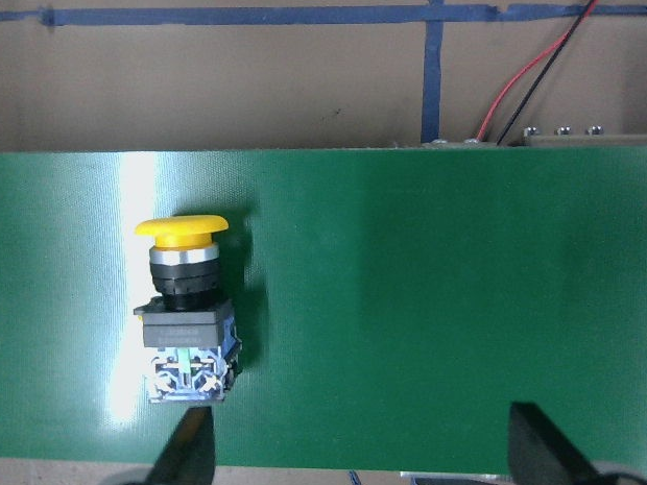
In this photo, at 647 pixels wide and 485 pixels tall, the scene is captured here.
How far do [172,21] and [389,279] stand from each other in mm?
206

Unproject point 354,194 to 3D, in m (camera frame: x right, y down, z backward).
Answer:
(0.014, -0.022, -0.221)

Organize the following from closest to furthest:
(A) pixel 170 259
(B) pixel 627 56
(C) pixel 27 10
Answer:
(A) pixel 170 259 → (B) pixel 627 56 → (C) pixel 27 10

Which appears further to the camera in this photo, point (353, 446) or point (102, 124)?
point (102, 124)

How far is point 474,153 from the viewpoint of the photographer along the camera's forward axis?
0.216 m

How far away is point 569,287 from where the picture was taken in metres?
0.218

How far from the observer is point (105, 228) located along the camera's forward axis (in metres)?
0.230

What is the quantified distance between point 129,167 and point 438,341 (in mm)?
165

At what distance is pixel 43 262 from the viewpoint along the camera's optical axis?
23.3 centimetres

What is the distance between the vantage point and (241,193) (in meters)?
0.224

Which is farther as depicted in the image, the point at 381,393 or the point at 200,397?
the point at 381,393

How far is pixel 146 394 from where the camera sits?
233 millimetres

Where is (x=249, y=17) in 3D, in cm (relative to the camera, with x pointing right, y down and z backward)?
(-4.4, -13.5, -29.0)

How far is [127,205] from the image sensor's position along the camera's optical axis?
0.228 metres

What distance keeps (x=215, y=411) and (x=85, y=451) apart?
0.068 meters

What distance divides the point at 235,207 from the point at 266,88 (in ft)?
0.334

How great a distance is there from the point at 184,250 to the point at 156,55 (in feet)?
0.510

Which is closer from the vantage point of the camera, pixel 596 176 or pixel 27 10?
pixel 596 176

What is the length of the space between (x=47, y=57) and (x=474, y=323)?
29.5cm

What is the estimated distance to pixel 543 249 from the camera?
0.218m

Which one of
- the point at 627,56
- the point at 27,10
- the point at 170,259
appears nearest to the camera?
the point at 170,259

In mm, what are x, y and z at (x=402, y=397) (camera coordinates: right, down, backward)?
(37, 72, -226)

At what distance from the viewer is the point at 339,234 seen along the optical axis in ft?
0.732
